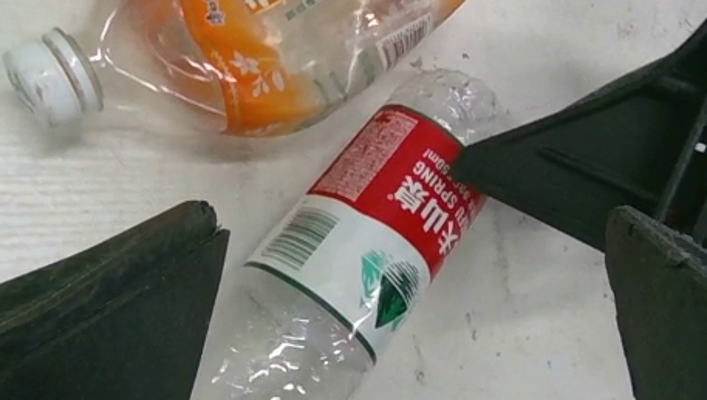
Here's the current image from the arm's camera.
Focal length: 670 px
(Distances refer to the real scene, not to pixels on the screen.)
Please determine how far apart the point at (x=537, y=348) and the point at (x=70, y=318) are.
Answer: 0.299 m
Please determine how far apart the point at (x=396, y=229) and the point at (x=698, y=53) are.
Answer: 0.125 m
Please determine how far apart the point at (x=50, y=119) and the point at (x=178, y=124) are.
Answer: 0.064 m
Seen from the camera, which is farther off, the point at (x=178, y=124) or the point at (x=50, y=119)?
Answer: The point at (x=178, y=124)
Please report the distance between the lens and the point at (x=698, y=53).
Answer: 0.209 m
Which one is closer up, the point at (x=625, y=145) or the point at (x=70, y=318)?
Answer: The point at (x=70, y=318)
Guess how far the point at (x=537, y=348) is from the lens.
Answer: 0.354 m
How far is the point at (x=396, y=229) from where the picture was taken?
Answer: 0.257 m
